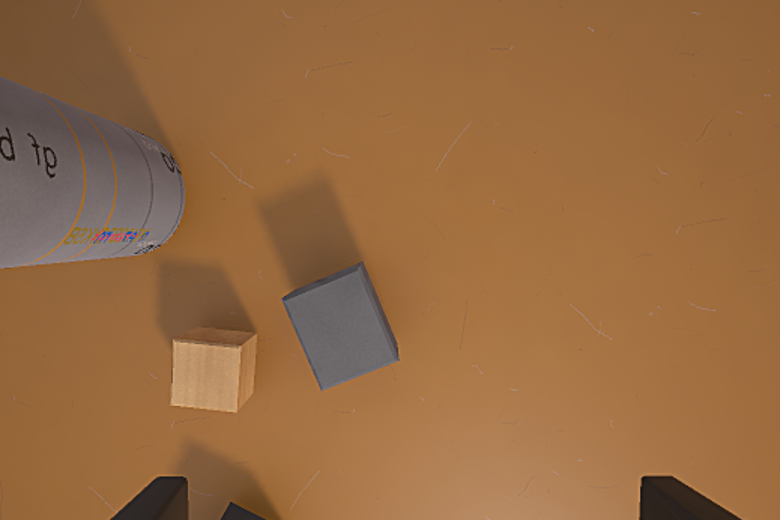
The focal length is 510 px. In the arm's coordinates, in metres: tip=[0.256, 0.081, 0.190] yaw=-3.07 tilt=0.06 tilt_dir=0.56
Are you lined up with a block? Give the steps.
Block: pixel (341, 326)
Going straight down, the gripper lands at: (396, 343)
Offset right in the picture ≈ -0.021 m
Offset up in the picture ≈ 0.014 m
Picture right, in the arm's axes = (cos(yaw), sin(yaw)) = (cos(-3.07), sin(-3.07)) = (-0.997, -0.072)
Picture up, in the arm's axes = (-sin(yaw), cos(yaw)) = (0.072, -0.997)
Move = offset right × picture right + offset up × picture up = -0.021 × (-0.997, -0.072) + 0.014 × (0.072, -0.997) = (0.022, -0.012) m
Target = tip + move = (0.256, 0.081) + (0.022, -0.012) = (0.278, 0.069) m
Length of the move = √(0.022² + (-0.012)²) = 0.025 m
Lined up (within 0.02 m)? 0.025 ≥ 0.02, so no
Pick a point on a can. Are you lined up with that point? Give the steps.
Can: pixel (2, 172)
Going straight down, the gripper lands at: (396, 343)
Offset right in the picture ≈ -0.090 m
Offset up in the picture ≈ 0.063 m
Picture right, in the arm's axes = (cos(yaw), sin(yaw)) = (cos(-3.07), sin(-3.07)) = (-0.997, -0.072)
Picture up, in the arm's axes = (-sin(yaw), cos(yaw)) = (0.072, -0.997)
Move = offset right × picture right + offset up × picture up = -0.090 × (-0.997, -0.072) + 0.063 × (0.072, -0.997) = (0.094, -0.056) m
Target = tip + move = (0.256, 0.081) + (0.094, -0.056) = (0.350, 0.025) m
Length of the move = √(0.094² + (-0.056)²) = 0.109 m
Lined up (within 0.02 m)? 0.109 ≥ 0.02, so no
